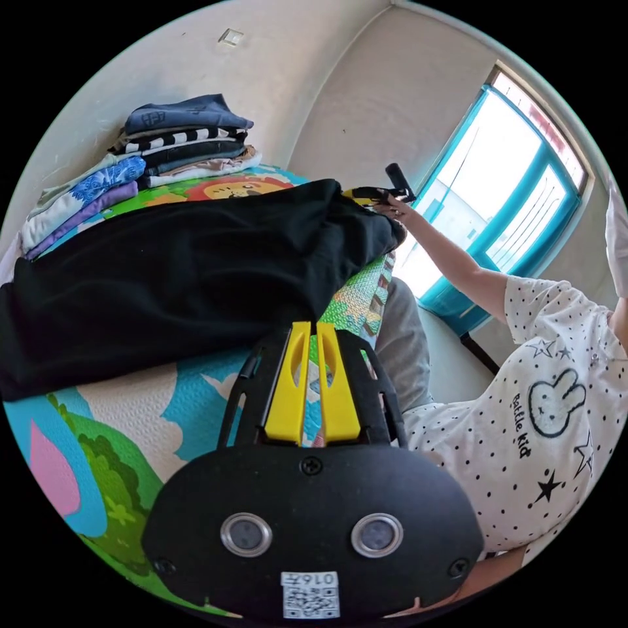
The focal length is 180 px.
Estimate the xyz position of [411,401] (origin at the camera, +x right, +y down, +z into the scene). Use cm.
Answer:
(19.6, 16.8, 32.7)

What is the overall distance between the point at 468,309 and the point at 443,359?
1.988 ft

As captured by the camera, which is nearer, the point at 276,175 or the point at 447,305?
the point at 276,175

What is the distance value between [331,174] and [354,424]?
155.2 centimetres

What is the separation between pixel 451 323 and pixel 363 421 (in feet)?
6.484

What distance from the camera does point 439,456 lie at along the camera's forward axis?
0.173 meters

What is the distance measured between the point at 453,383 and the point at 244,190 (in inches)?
64.28

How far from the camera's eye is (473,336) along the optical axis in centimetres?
140.9

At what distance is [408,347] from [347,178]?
1341 millimetres

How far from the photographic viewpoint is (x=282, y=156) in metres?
1.041

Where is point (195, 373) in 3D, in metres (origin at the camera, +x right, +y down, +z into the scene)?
(-0.098, 0.043, 0.126)

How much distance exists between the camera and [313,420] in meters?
0.141

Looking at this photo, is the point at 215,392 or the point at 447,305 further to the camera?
the point at 447,305

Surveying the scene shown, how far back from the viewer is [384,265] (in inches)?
14.22

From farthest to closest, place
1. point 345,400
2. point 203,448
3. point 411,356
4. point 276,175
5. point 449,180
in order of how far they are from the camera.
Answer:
1. point 449,180
2. point 276,175
3. point 411,356
4. point 203,448
5. point 345,400

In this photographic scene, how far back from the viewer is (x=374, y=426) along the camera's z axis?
0.061m

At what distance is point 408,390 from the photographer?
33.1cm

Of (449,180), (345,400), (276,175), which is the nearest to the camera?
(345,400)

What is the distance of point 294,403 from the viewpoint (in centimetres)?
7.1

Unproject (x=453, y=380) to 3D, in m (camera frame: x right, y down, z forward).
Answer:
(1.048, 0.459, 1.128)

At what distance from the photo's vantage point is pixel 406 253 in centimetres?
141.5

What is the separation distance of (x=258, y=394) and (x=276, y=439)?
21mm
